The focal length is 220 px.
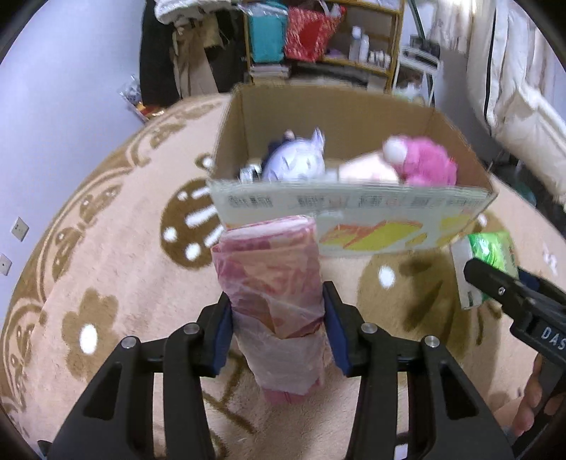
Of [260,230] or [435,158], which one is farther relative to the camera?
[435,158]

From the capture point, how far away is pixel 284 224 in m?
0.10

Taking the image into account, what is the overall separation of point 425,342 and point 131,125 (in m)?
1.37

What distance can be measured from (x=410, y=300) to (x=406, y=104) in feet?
0.72

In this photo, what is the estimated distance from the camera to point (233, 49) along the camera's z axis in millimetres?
821

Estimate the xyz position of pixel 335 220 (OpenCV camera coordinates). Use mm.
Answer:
(37, -7, 146)

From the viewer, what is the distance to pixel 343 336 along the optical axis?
7.2 cm

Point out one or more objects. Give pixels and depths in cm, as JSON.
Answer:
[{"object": "pink plastic-wrapped roll", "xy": [272, 283], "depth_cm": 9.0}, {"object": "cardboard box", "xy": [354, 212], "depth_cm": 13.8}, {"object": "beige patterned rug", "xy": [106, 248], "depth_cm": 21.0}, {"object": "pale purple-white plush", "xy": [295, 163], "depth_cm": 16.4}]

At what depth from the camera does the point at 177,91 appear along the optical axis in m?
0.84

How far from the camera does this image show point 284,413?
0.13 meters

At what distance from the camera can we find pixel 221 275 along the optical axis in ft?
0.31

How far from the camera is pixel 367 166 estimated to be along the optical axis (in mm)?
168

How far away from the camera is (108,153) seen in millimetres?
849

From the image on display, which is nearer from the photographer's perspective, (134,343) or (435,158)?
(134,343)

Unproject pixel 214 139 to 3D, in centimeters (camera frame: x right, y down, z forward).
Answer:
(-10.4, -14.5, 31.4)

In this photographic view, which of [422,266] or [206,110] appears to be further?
[206,110]

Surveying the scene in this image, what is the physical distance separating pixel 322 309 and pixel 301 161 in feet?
0.37

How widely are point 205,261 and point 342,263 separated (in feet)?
0.44
